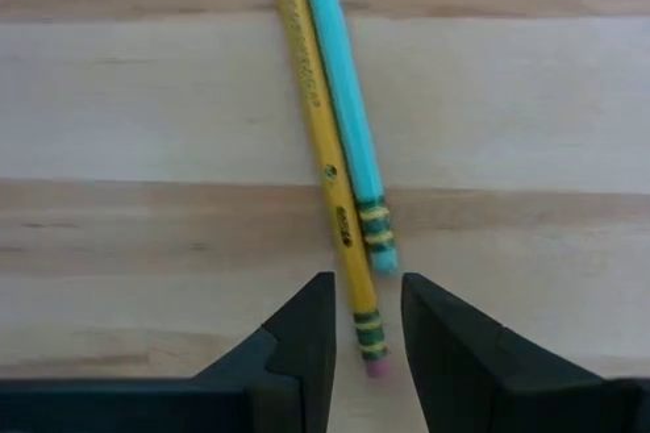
Query: Compute the distance along the gripper's forward axis from the finger tips to the teal pencil @ [346, 107].
Result: 1.5 cm
Query: Tell me how far into the scene the yellow pencil @ [324, 148] sits, measured from the camera.
(A) 11.2 cm
(B) 17.9 cm
Result: (A) 11.2 cm
Query: in the cam frame, jaws up or down toward the teal pencil @ [346, 107]
(A) down
(B) up
Result: (B) up
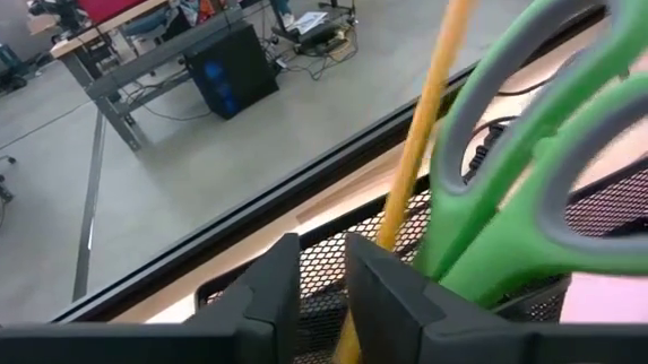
Query: Compute the distance along the gripper's forward axis from the finger tips to the yellow pencil @ [422, 136].
Result: 1.6 cm
Query: Tell me how far into the scene the green-handled scissors @ [535, 147] sits, measured from the camera.
(A) 15.4 cm
(B) 9.1 cm
Result: (B) 9.1 cm
Query: in the cam frame, jaws up or down toward the yellow pencil @ [422, 136]
(A) up
(B) down
Result: (A) up
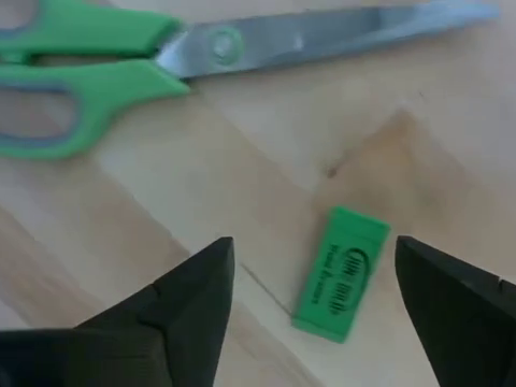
Query: Compute the distance along the gripper's forward axis from the finger tips to the scissors @ [89, 65].
(A) 5.3 cm
(B) 3.7 cm
Result: (B) 3.7 cm
Query: Tell me how far into the scene the green eraser @ [341, 273] sits, measured from the camera.
(A) 25.8 cm
(B) 12.2 cm
(C) 5.8 cm
Result: (B) 12.2 cm
Query: in the cam frame, jaws up or down toward the scissors @ [89, 65]
(A) down
(B) up
Result: (B) up
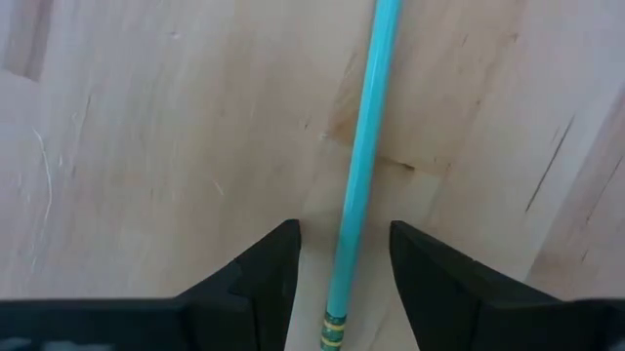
Query: Tell me how far into the scene the thin teal-green pencil @ [366, 146] sits, measured from the camera.
(A) 3.1 cm
(B) 9.4 cm
(C) 5.4 cm
Result: (B) 9.4 cm
Query: in the cam frame, jaws up or down toward the thin teal-green pencil @ [366, 146]
(A) down
(B) up
Result: (B) up
